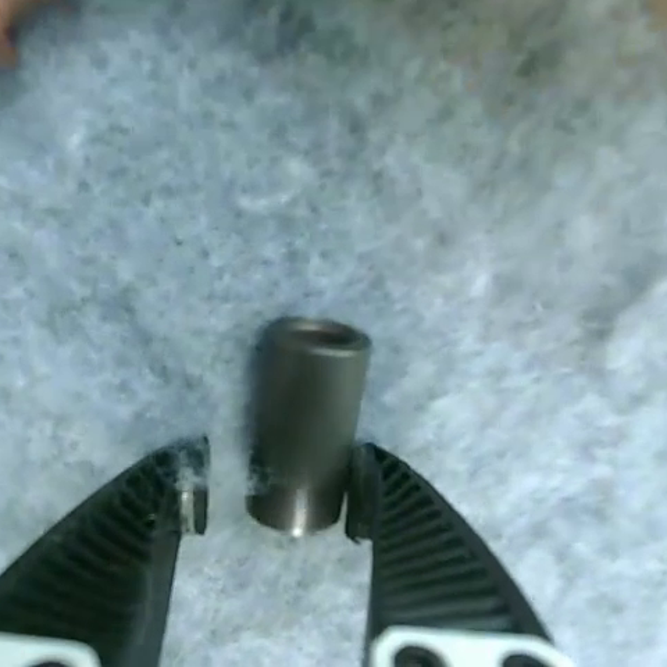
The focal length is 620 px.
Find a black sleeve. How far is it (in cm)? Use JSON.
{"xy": [306, 416], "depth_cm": 10.4}
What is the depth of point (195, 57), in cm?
9.9
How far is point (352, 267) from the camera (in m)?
0.109
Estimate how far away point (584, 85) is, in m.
0.101
